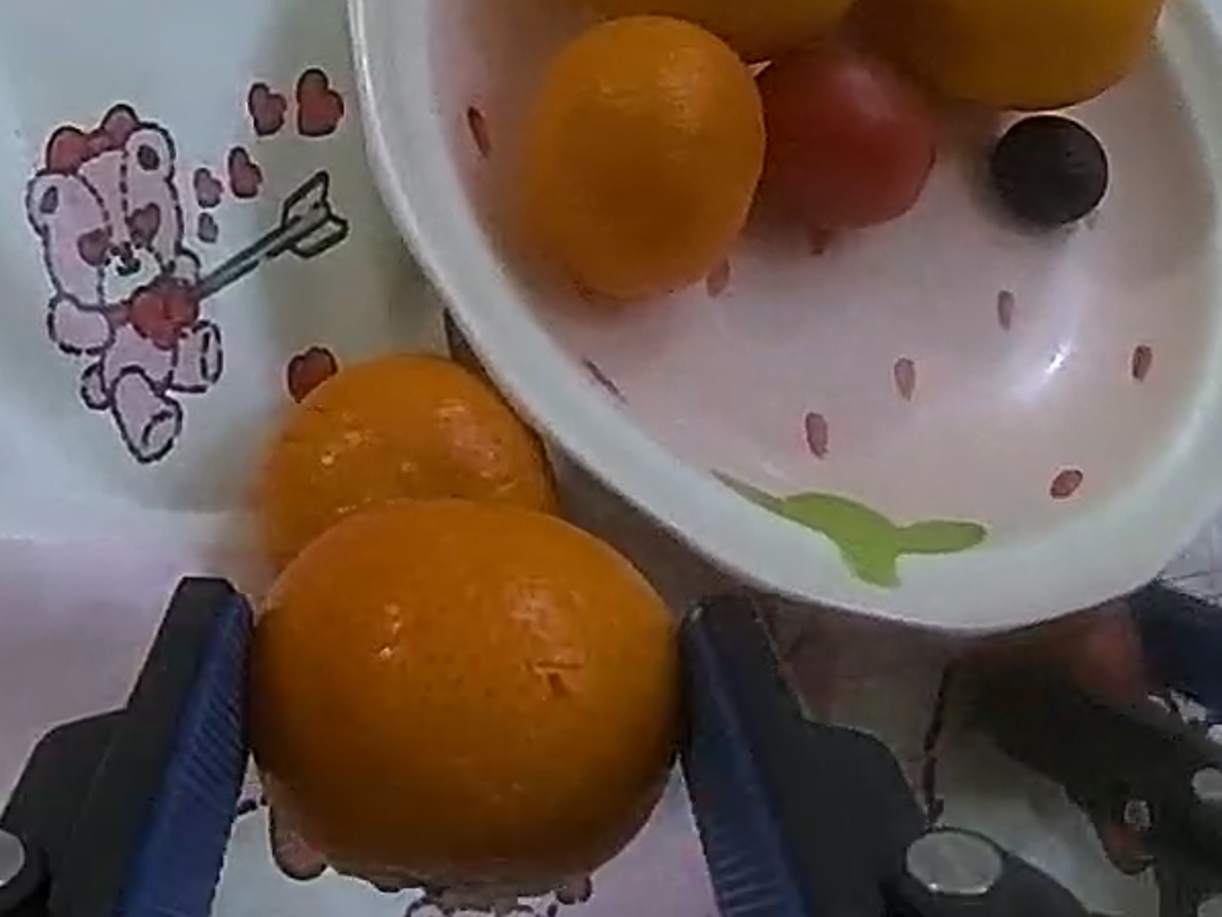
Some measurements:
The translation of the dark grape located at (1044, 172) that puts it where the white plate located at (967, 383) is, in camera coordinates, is 23 millimeters left, 42 millimeters down and 11 millimeters back.
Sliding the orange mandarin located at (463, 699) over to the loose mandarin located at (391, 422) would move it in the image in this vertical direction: up.
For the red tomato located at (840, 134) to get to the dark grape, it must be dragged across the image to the right.
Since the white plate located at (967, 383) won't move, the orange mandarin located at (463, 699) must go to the right in the image to meet it.
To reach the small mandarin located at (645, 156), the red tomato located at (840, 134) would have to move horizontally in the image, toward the left.
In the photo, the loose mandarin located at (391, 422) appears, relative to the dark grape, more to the left.
